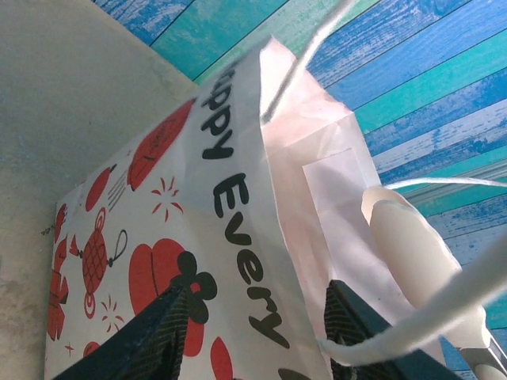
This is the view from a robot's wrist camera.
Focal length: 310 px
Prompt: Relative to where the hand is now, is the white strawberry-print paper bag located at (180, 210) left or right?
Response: I'm going with left.

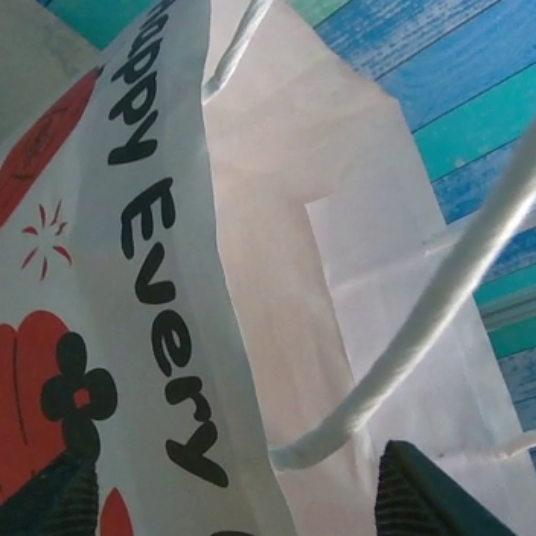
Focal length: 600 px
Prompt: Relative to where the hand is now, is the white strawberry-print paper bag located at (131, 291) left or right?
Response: I'm going with left.

